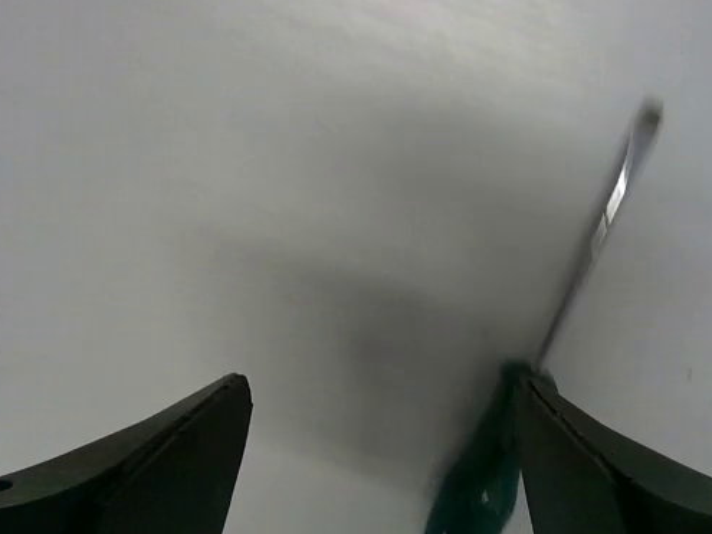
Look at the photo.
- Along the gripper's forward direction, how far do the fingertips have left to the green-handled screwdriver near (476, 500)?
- Something like 0.8 cm.
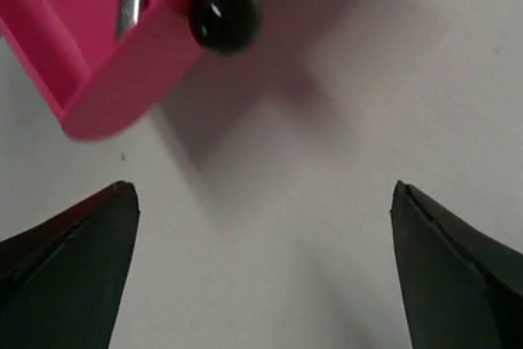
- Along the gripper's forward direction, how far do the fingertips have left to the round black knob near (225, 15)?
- Something like 9.8 cm.
